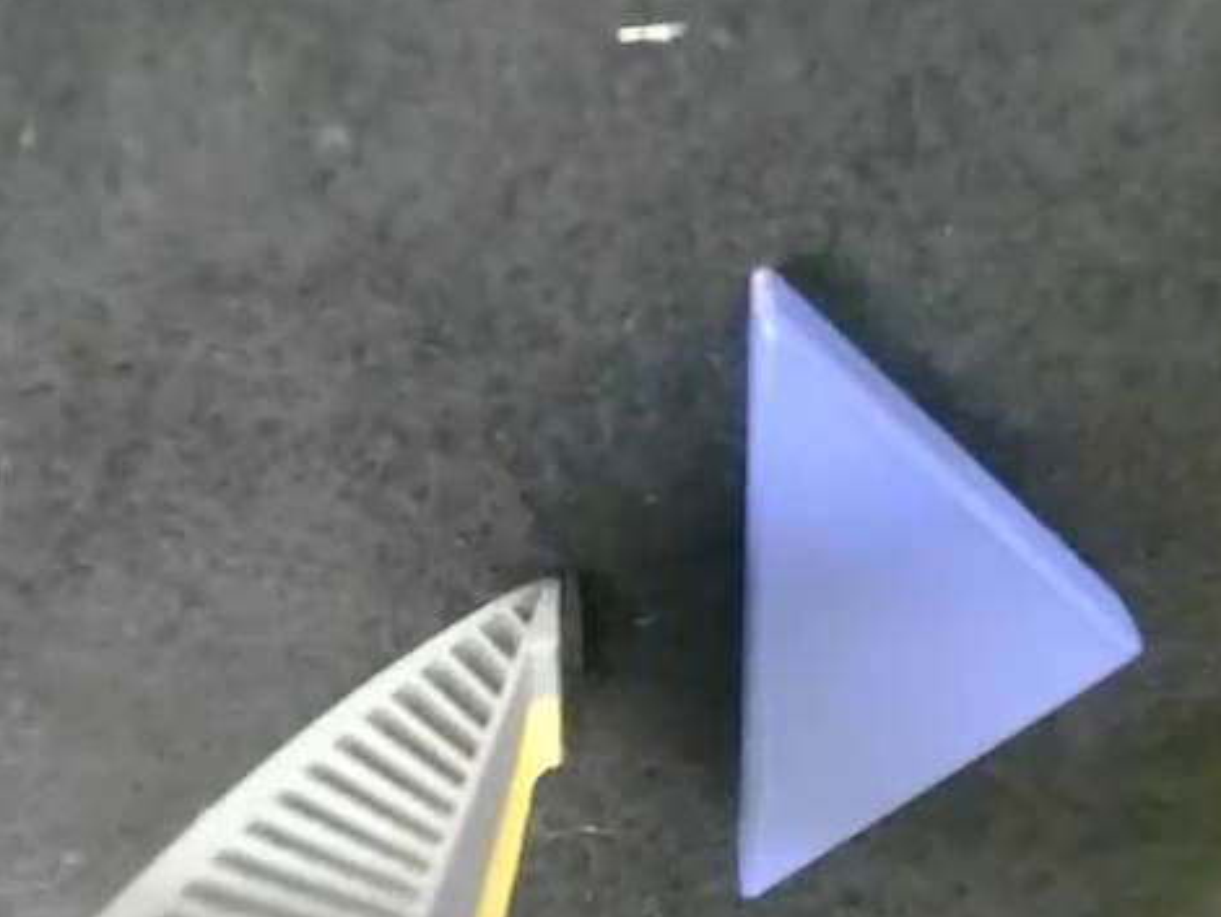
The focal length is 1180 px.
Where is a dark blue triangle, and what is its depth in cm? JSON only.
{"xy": [881, 601], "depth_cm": 10.7}
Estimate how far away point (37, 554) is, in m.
0.11
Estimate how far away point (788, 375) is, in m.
0.10
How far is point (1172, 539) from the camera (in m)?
0.10
